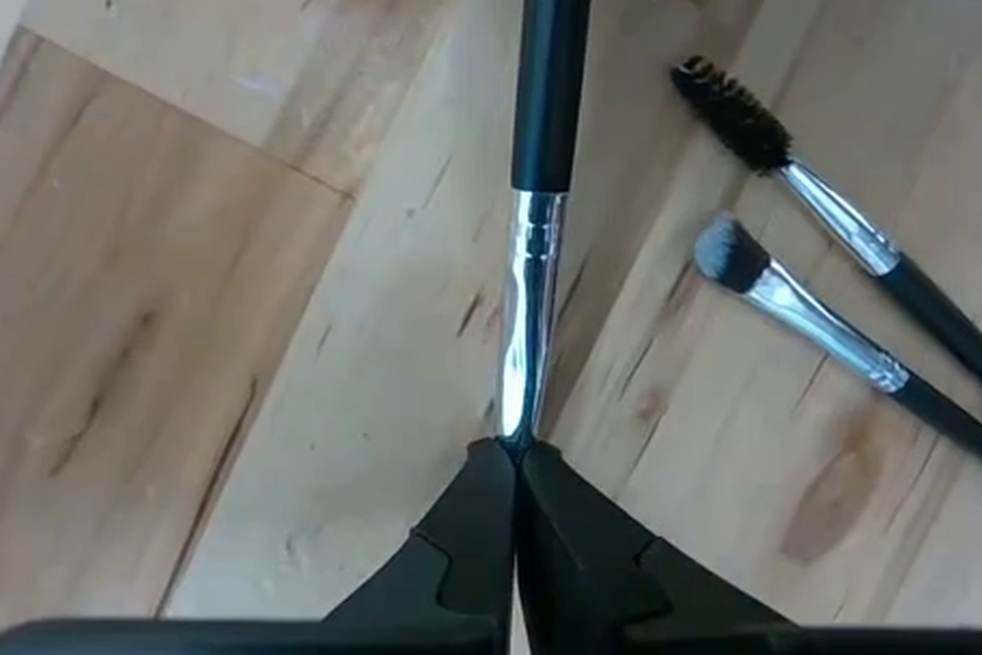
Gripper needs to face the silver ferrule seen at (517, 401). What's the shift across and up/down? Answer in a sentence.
Move the gripper 0.001 m to the left and 0.014 m up.
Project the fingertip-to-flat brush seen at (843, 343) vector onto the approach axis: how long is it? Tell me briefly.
Something like 0.022 m.
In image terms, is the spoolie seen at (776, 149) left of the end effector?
no
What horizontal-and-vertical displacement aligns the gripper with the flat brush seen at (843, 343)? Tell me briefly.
About 0.058 m to the right and 0.016 m up.
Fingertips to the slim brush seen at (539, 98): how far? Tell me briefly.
Around 0.057 m to the slim brush seen at (539, 98).
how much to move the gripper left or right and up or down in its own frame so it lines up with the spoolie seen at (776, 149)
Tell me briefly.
Shift 0.039 m to the right and 0.050 m up.
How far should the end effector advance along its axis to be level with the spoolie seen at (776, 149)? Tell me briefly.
Estimated 0.017 m.
